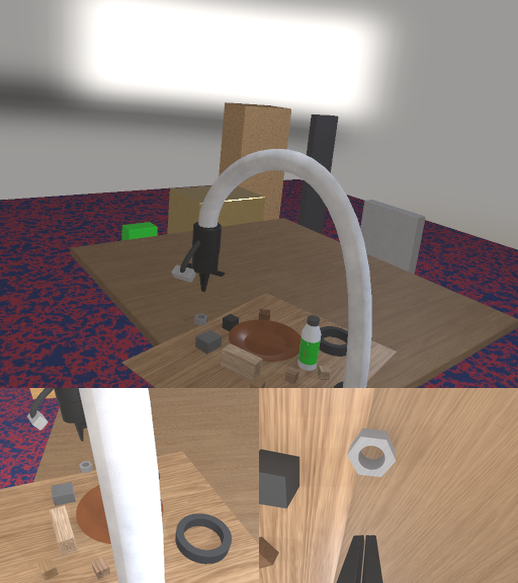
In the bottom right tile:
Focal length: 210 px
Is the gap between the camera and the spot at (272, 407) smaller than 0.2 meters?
yes

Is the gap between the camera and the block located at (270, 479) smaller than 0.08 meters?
no

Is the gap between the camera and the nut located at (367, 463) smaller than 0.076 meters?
no

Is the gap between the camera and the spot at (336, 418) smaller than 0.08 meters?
no

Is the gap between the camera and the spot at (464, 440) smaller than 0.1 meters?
no

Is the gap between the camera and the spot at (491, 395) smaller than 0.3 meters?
yes

